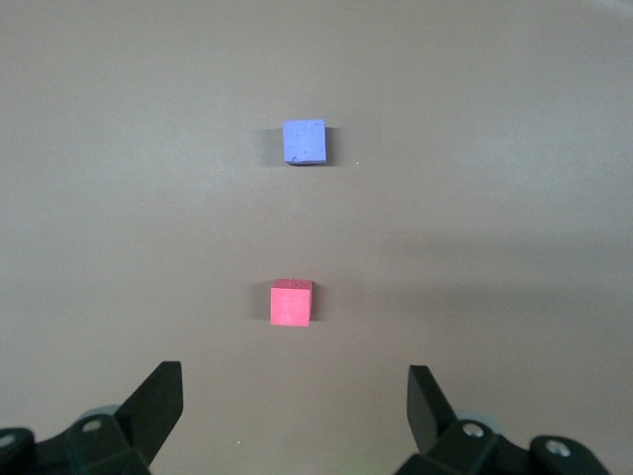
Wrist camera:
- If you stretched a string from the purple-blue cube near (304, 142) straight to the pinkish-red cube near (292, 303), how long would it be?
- It's about 241 mm.
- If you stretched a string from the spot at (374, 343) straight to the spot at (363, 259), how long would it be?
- It's about 147 mm.
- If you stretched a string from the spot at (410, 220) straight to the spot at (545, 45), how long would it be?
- It's about 335 mm.
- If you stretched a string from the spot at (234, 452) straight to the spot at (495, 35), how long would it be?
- It's about 824 mm.
